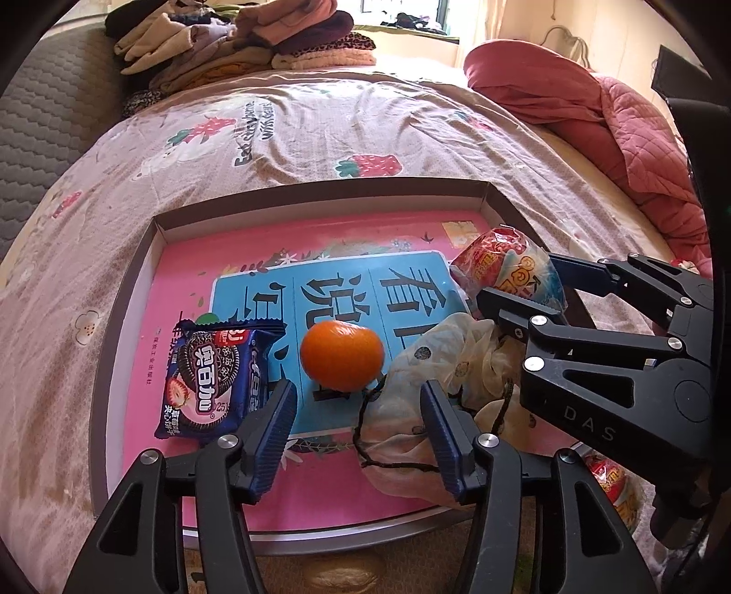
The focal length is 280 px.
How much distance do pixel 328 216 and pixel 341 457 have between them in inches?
6.82

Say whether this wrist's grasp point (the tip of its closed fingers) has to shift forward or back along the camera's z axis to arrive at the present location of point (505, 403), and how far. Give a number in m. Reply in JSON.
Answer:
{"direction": "back", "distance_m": 0.034}

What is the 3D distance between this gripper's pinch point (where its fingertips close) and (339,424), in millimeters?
22

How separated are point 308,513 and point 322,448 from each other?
1.34 inches

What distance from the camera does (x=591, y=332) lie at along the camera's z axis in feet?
0.261

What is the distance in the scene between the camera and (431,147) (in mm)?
304

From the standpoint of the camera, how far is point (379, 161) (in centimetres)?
27.9

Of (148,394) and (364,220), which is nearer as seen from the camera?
(148,394)

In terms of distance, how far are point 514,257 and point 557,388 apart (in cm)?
8.5

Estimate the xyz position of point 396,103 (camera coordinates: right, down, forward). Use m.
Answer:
(0.060, -0.360, 0.382)

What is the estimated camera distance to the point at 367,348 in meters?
0.120

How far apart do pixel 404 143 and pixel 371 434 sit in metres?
0.332

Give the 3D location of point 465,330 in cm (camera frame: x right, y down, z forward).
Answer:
(5.0, 0.8, 12.8)

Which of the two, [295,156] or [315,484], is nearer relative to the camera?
[315,484]

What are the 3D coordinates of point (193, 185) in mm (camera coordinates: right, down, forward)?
(-180, -137, 240)

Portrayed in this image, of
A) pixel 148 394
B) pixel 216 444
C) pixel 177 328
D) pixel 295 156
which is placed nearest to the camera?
pixel 216 444

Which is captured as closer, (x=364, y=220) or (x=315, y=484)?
(x=315, y=484)

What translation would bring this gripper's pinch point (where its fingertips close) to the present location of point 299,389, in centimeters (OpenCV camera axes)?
(-3.2, 0.4, 1.0)

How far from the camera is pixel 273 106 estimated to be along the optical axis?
36.2cm

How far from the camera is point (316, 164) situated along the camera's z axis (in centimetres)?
26.7

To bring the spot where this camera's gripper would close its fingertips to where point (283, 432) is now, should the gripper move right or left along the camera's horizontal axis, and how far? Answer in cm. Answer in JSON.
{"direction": "left", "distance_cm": 2.9}

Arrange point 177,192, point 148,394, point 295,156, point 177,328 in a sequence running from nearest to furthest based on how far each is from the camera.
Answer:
point 148,394
point 177,328
point 177,192
point 295,156

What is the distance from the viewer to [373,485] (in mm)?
105

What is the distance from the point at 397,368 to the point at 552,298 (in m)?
0.091

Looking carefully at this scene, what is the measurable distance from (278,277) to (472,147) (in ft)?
1.073

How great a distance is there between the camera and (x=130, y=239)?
187mm

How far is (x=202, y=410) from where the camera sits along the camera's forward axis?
0.108 metres
